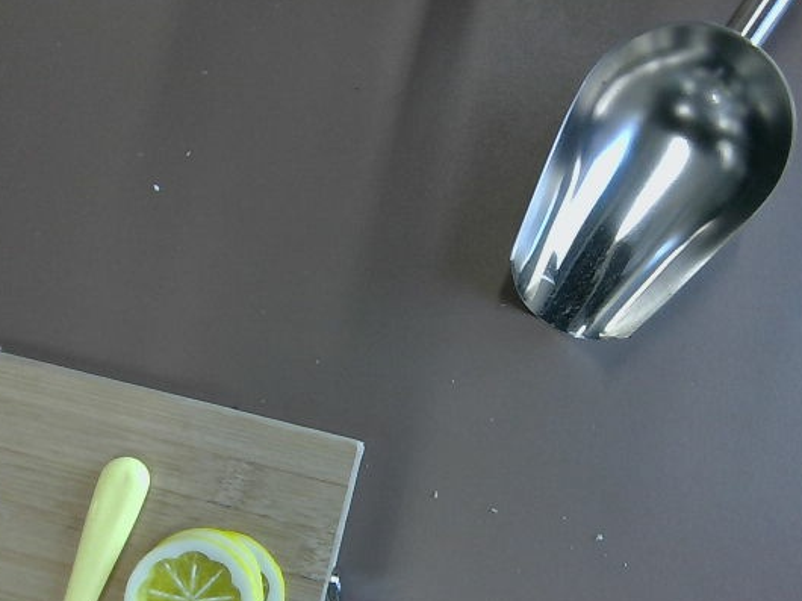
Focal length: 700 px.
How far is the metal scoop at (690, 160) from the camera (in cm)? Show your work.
Real size ≈ 10.0 cm
Edges: (572, 101), (767, 199)
Size in pixels = √((767 − 572)² + (199 − 101)²) = 218 px
Depth = focal length × real size / size in pixels = 700 × 10.0 / 218 = 32.1 cm
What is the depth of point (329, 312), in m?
0.346
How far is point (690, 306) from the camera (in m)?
0.344
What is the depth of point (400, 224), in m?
0.349
